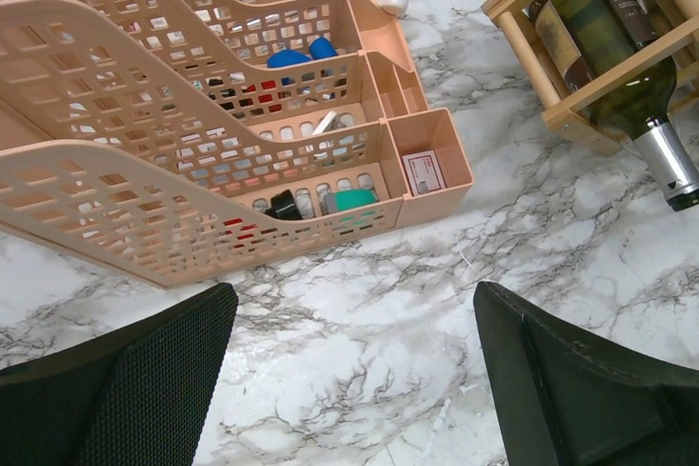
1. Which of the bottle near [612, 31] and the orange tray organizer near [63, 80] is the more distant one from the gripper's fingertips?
the bottle
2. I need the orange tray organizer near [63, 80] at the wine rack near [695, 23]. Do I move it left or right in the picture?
right
